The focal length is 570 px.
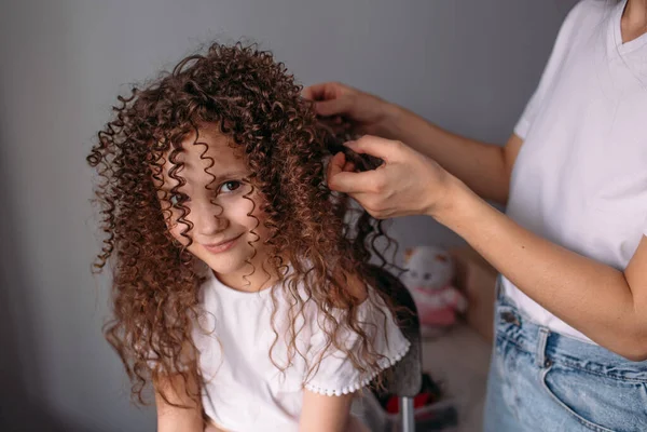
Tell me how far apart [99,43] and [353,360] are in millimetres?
735

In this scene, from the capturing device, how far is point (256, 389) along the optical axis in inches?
36.8

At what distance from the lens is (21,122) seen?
3.47ft

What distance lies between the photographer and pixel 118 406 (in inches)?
53.2

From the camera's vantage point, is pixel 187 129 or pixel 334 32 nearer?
pixel 187 129

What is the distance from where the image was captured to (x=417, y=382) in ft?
3.18

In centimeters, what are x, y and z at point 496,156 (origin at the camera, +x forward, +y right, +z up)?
(103, 32, 11)

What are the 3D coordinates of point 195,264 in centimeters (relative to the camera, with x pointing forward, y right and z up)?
(94, -21, -8)

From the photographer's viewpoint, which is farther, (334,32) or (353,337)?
(334,32)

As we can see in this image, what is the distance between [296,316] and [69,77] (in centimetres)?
63

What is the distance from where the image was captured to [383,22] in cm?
133

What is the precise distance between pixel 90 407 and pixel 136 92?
87 centimetres

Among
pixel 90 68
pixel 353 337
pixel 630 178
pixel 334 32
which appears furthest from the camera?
pixel 334 32

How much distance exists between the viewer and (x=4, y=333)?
1192 millimetres

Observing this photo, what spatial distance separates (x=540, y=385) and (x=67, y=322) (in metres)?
0.97

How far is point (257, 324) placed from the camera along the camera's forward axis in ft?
3.02

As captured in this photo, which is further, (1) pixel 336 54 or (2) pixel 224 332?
(1) pixel 336 54

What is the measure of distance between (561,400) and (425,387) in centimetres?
82

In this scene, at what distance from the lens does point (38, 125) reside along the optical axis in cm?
107

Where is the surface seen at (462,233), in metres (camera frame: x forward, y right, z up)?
(0.73, 0.18, -0.02)

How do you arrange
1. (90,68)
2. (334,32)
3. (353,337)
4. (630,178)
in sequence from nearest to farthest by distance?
(630,178)
(353,337)
(90,68)
(334,32)

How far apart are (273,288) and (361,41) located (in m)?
0.69

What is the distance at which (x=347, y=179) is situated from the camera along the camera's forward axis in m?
0.74
